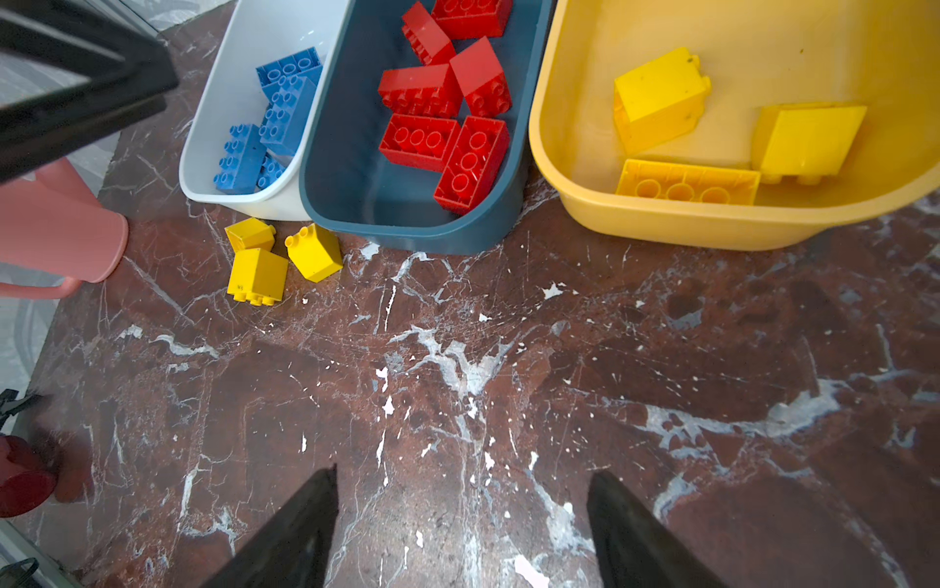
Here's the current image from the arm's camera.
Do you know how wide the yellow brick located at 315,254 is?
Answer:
4.0 centimeters
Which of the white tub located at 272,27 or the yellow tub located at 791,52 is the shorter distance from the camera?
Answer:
the yellow tub
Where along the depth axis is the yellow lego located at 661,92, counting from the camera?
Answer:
18.8 centimeters
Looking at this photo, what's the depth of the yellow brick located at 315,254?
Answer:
27.9 centimeters
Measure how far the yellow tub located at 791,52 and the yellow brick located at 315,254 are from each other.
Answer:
34.6 centimeters
